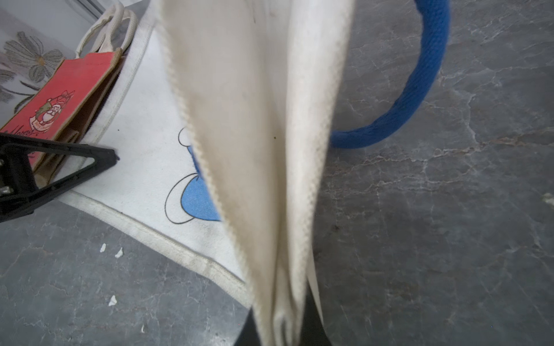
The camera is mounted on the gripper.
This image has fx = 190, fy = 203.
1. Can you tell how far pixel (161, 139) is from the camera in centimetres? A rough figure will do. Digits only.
24
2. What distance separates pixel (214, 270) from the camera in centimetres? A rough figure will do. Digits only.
16
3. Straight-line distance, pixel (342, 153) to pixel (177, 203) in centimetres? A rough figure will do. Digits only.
17
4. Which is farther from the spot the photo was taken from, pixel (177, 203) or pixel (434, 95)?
pixel (177, 203)
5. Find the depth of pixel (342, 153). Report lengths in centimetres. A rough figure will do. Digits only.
16
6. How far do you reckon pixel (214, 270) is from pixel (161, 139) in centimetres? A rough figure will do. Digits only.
16
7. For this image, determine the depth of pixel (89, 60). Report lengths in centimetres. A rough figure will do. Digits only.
40
